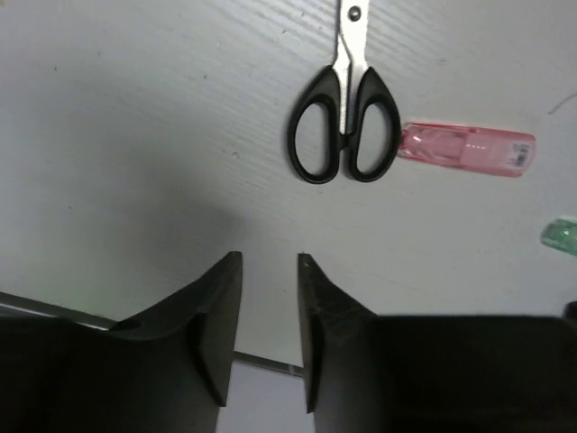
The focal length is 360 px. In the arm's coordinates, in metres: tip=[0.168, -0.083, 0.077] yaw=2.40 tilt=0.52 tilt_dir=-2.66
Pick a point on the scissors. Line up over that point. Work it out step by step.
Scissors: pixel (347, 86)
Going straight down, the gripper lands at: (251, 204)
Offset right in the image ≈ 0.052 m
Offset up in the image ≈ 0.066 m
Image right, in the arm's axes = (cos(yaw), sin(yaw)) = (cos(2.40), sin(2.40)) = (-0.737, 0.675)
Image up, in the arm's axes = (-sin(yaw), cos(yaw)) = (-0.675, -0.737)
Move = offset right * image right + offset up * image up = 0.052 * (-0.737, 0.675) + 0.066 * (-0.675, -0.737) = (-0.083, -0.014) m
Target = tip + move = (0.168, -0.083) + (-0.083, -0.014) = (0.085, -0.097) m
Length of the move = sqrt((-0.083)^2 + (-0.014)^2) = 0.084 m
Lined up before the move (within 0.02 m)? 0.084 >= 0.02, so no
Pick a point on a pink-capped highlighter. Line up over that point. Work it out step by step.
Pink-capped highlighter: pixel (499, 152)
Going straight down, the gripper lands at: (251, 204)
Offset right in the image ≈ 0.146 m
Offset up in the image ≈ 0.029 m
Image right, in the arm's axes = (cos(yaw), sin(yaw)) = (cos(2.40), sin(2.40)) = (-0.737, 0.675)
Image up, in the arm's axes = (-sin(yaw), cos(yaw)) = (-0.675, -0.737)
Move = offset right * image right + offset up * image up = 0.146 * (-0.737, 0.675) + 0.029 * (-0.675, -0.737) = (-0.127, 0.077) m
Target = tip + move = (0.168, -0.083) + (-0.127, 0.077) = (0.041, -0.006) m
Length of the move = sqrt((-0.127)^2 + 0.077^2) = 0.149 m
Lined up before the move (within 0.02 m)? 0.149 >= 0.02, so no
